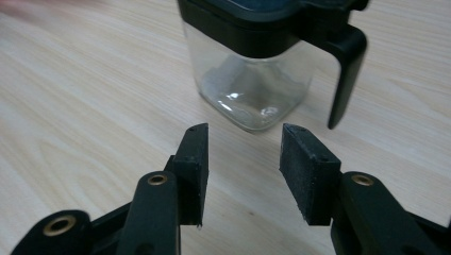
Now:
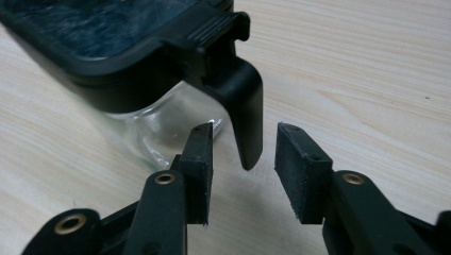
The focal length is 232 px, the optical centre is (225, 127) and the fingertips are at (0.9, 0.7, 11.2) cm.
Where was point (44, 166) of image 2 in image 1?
[152, 114]
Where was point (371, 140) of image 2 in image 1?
[442, 125]
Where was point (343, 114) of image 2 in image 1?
[412, 100]
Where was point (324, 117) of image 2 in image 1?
[394, 101]
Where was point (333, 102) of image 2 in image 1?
[403, 89]
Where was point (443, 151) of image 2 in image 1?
out of view
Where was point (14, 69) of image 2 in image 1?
[122, 41]
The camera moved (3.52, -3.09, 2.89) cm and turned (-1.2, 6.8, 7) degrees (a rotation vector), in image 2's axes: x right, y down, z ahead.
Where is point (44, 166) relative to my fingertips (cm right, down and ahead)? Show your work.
In image 1: (152, 114)
Lens distortion: small
With the camera's turn undone = (152, 114) rotated by (1.2, -6.8, -7) degrees = (119, 120)
Shift in x = 119 - 44 = 75 px
Pixels from centre = 119 - 225 = -106 px
Depth = (focal length × move right - pixels from centre × move ahead) / shift = (232 × 3.52 - (-106) × 2.89) / 75 = (816.64 - (-306.34)) / 75 = 1122.98 / 75 = 15.0 cm
Right of the camera ≈ -11.9 cm
Down from the camera ≈ 2.5 cm
Offset = (right, down, depth) - fingertips = (-11.9, 2.5, 15.0) - (0.9, 0.7, 11.2) = (-12.8, 1.8, 3.8) cm
Would closing now pinch that exact spot? no
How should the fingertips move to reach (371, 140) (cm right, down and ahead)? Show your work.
In image 1: (442, 125)
Lens distortion: small
With the camera's turn undone = (442, 125) rotated by (1.2, -6.8, -7) degrees = (394, 98)
Shift in y = 98 - 140 = -42 px
Pixels from centre = 98 - 127 = -29 px
Depth = (focal length × move down - pixels from centre × move ahead) / shift = (232 × (-3.09) - (-29) × 2.89) / (-42) = (-716.88 - (-83.81)) / (-42) = -633.07 / (-42) = 15.1 cm
Right of the camera = (x - centre x) × depth / focal length = (371 - 225) × 15.1 / 232 = 9.5 cm
Down from the camera = (y - centre y) × depth / focal length = (140 - 127) × 15.1 / 232 = 0.8 cm
Offset = (right, down, depth) - fingertips = (9.5, 0.8, 15.1) - (0.9, 0.7, 11.2) = (8.6, 0.1, 3.9) cm
Would closing now pinch that exact spot? no
